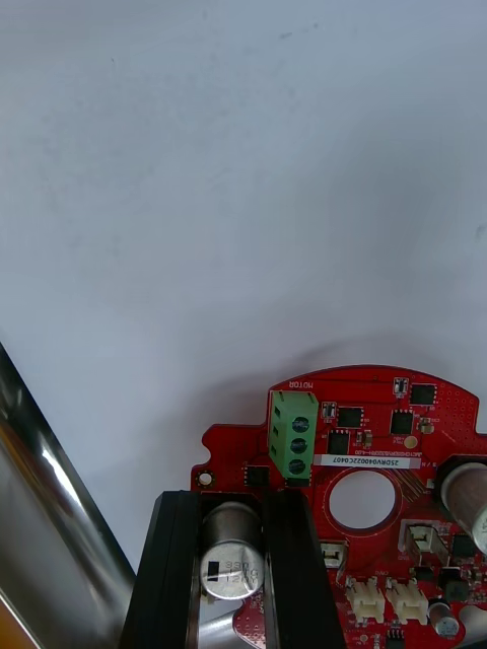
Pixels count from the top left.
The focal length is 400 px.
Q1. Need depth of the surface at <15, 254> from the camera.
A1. 10.7 centimetres

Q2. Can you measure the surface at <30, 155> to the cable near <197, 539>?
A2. I don't see any cable in this image.

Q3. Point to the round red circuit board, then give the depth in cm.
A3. <376, 460>, 10.9 centimetres

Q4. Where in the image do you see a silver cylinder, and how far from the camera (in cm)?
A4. <231, 557>, 8.9 centimetres

